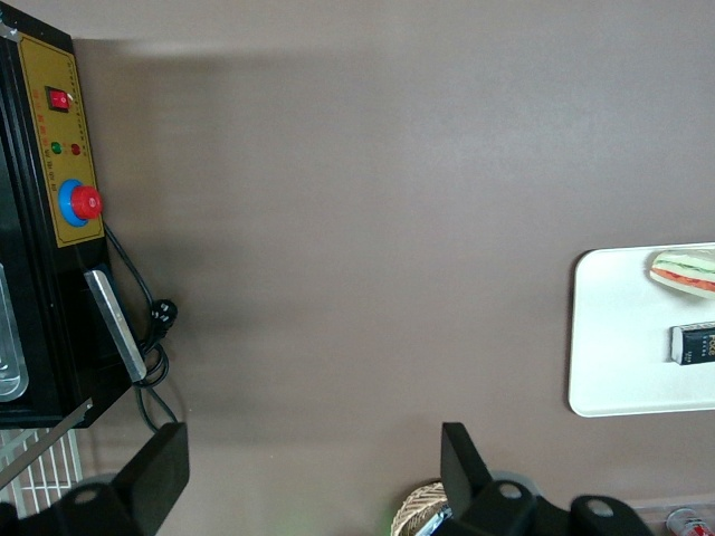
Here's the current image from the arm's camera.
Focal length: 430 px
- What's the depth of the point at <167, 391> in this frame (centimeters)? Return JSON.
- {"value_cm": 64.3}
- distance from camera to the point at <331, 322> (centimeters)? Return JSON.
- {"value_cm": 62.2}
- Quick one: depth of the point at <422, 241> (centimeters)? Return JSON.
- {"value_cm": 59.8}
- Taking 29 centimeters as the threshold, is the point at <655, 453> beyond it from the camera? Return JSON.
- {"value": true}
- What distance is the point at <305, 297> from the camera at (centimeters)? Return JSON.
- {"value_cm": 61.2}
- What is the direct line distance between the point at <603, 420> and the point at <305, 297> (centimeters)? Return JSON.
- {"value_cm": 49.5}
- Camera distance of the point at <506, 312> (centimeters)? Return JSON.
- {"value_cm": 62.4}
